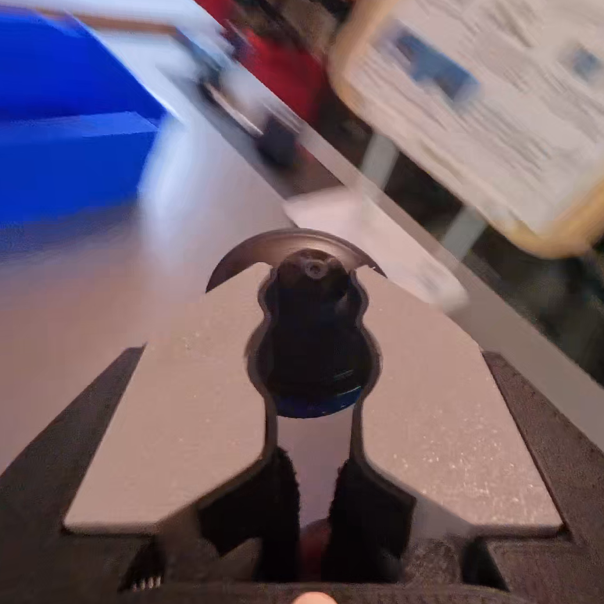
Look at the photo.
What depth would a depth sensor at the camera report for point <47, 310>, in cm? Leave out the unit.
39.5
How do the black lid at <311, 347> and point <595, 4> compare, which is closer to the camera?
black lid at <311, 347>
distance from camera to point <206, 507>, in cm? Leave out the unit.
6.7
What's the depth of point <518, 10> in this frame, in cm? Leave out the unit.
43.1
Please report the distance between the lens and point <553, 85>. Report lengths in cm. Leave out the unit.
42.2
